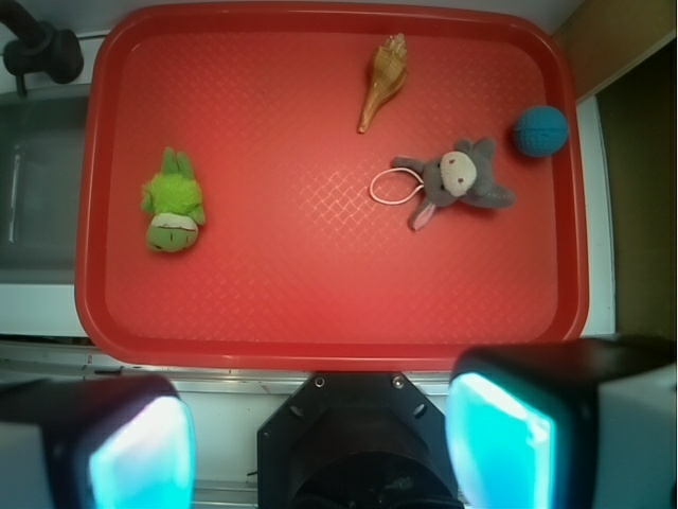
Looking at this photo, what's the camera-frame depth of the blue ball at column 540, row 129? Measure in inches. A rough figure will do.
approximately 11 in

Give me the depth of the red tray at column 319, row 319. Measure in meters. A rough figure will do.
approximately 0.29 m

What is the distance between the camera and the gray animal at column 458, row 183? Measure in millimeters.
approximately 265 mm

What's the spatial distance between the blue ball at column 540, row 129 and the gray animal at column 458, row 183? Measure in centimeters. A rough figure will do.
approximately 9 cm

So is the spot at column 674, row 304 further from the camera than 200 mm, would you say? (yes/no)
yes

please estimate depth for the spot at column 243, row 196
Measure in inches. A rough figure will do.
approximately 12 in

